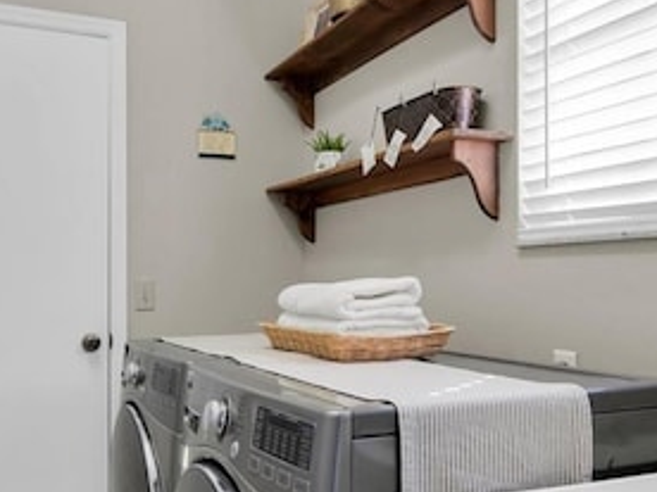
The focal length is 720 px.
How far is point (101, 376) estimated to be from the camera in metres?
2.53

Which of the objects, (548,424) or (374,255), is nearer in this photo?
(548,424)

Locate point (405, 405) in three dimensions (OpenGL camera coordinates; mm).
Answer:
(106, -223, -989)

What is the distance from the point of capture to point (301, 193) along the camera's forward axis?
2860mm

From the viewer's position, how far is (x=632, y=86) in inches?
59.5

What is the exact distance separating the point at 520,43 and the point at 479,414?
3.60 ft

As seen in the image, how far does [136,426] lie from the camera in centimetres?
171

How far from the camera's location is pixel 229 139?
9.32 ft

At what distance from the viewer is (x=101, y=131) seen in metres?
2.59

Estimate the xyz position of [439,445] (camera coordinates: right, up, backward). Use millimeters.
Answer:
(152, -279, -989)

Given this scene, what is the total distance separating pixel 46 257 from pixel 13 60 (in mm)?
690

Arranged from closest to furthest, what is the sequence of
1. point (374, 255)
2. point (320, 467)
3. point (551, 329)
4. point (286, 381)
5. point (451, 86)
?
point (320, 467) < point (286, 381) < point (551, 329) < point (451, 86) < point (374, 255)

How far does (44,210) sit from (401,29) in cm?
135

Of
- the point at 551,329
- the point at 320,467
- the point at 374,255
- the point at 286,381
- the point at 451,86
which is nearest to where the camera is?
the point at 320,467

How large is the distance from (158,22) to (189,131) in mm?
426

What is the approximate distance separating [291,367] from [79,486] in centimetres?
147

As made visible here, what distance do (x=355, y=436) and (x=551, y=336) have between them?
0.89 metres

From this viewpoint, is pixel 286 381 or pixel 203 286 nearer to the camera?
pixel 286 381

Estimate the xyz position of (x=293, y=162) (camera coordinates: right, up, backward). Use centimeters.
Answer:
(-15, 34, -297)

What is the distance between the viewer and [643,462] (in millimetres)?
1185

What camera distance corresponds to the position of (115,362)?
2553mm

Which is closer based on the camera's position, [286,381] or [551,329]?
[286,381]

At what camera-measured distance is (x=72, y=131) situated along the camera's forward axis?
2.54 m
